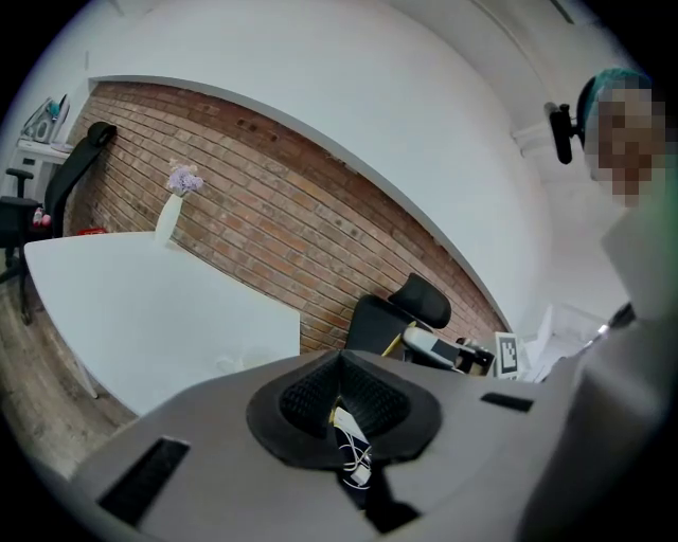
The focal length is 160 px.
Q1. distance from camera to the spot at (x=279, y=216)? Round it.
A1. 0.64 metres.

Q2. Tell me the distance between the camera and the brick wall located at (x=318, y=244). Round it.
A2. 0.70 metres.

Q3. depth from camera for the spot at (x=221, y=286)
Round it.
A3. 0.54 metres.

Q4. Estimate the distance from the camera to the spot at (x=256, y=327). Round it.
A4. 0.47 metres.

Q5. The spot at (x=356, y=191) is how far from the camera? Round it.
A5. 0.69 metres.

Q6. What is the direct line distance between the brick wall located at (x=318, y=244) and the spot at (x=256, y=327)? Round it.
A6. 0.42 metres.

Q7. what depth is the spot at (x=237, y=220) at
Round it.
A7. 0.60 metres.

